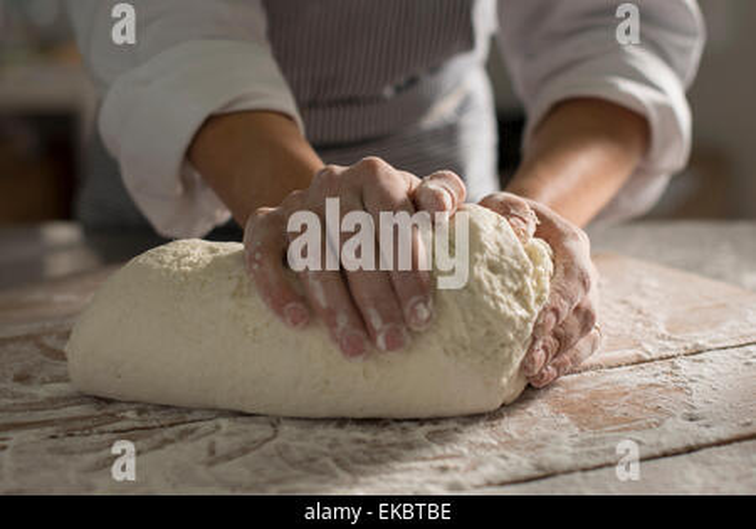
From where this photo was taken, how far away is the dough located at (301,373)?

Roughly 667 millimeters from the viewpoint.

How far does the dough located at (301,373) extend at its longest?

Somewhere around 260 millimeters.

